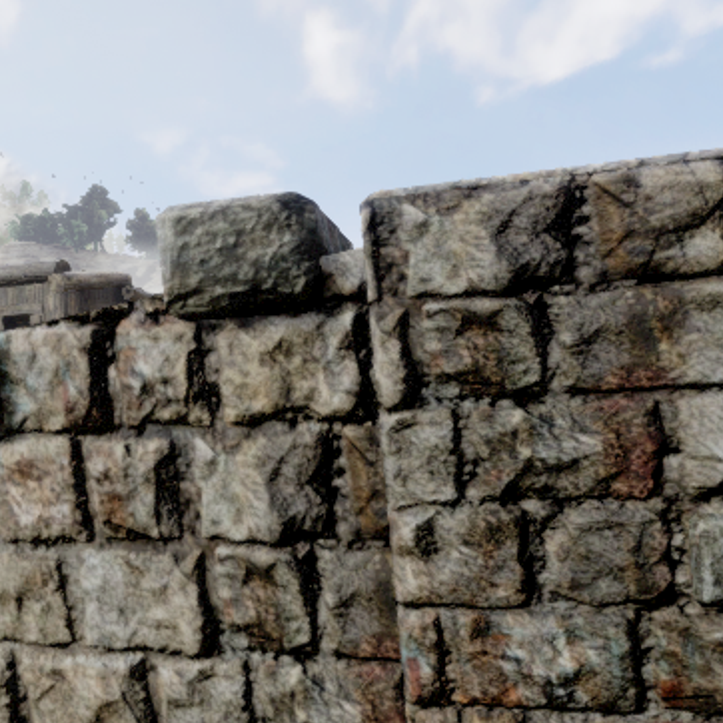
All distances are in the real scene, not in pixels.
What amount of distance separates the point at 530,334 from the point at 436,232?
43 centimetres

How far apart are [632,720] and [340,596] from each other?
3.73 feet

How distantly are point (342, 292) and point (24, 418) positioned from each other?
1523 millimetres

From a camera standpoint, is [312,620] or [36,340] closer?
[312,620]

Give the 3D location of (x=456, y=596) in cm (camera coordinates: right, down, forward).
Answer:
(31, 76, 197)

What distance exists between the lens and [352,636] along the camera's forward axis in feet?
8.01

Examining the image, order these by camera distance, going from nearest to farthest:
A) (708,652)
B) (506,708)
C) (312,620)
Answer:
(708,652)
(506,708)
(312,620)

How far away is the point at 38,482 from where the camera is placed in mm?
2824

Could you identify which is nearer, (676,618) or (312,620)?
(676,618)

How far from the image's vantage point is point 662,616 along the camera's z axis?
71.7 inches

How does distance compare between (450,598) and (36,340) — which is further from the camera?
(36,340)

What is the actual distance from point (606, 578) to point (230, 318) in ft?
5.61

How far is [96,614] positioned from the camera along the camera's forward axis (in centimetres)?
272

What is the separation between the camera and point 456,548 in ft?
6.49

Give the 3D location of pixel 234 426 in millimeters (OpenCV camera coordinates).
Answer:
(-511, 276, 2618)

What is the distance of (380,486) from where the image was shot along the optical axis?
245 centimetres

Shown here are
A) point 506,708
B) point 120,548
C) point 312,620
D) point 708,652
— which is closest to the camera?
point 708,652

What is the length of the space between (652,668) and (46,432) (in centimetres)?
254

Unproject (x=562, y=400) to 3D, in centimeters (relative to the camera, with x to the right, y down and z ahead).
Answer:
(62, 13, 194)

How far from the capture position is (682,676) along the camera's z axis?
5.89 ft

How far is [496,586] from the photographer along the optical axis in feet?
6.37

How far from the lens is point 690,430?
1843mm

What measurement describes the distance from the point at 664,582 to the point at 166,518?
75.8 inches
